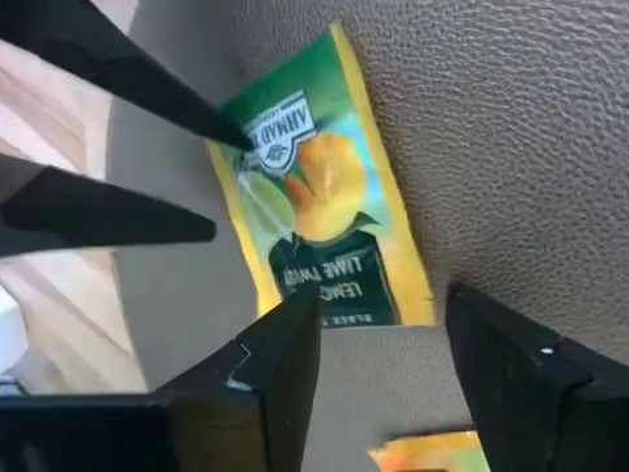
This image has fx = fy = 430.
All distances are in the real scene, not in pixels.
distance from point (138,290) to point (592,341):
18.5 cm
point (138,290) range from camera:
20.5 cm
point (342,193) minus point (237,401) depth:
6.0 cm
